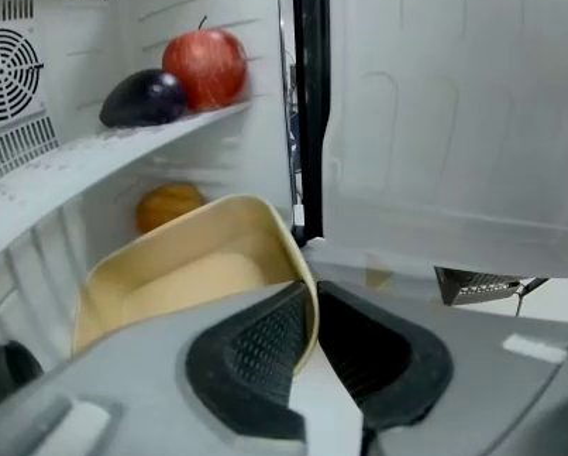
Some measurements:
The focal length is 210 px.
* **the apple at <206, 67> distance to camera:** 136 mm
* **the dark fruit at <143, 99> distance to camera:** 122 mm
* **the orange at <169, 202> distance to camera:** 275 mm
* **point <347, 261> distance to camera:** 322 mm
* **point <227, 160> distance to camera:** 271 mm
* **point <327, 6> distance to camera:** 123 mm
